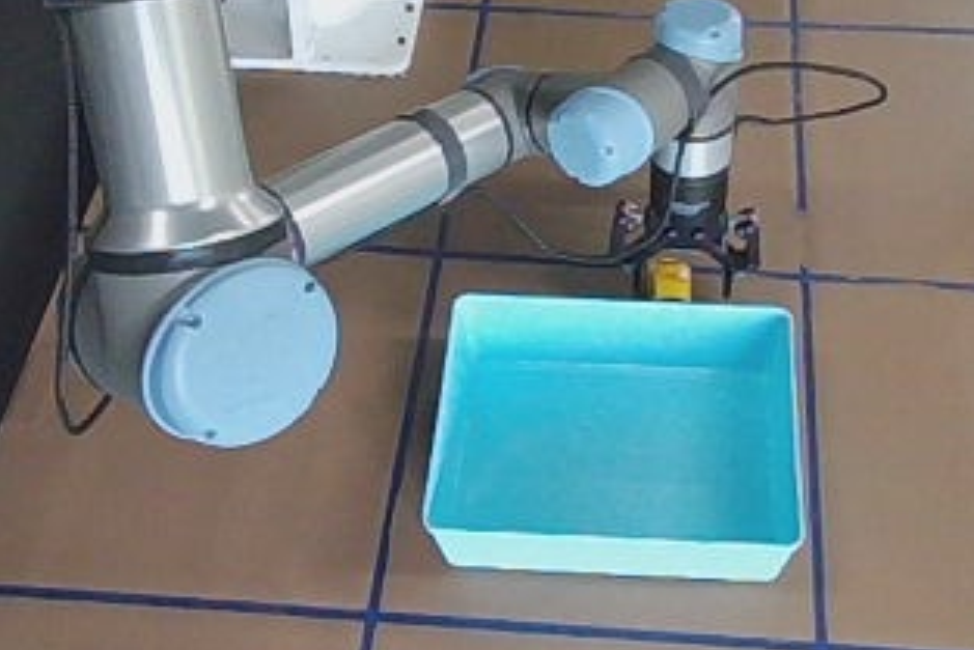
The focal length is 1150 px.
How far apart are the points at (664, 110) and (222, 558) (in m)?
0.572
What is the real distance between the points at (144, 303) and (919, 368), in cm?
78.8
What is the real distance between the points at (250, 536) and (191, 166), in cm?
51.9
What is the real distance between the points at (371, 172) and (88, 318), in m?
0.258
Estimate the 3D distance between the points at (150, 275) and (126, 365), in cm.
6.7
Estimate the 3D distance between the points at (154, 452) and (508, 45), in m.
0.654
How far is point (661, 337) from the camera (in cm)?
114.3
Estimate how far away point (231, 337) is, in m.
0.652
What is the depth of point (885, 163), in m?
1.334
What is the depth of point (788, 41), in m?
1.448
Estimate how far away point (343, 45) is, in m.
1.423
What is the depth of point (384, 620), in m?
1.024
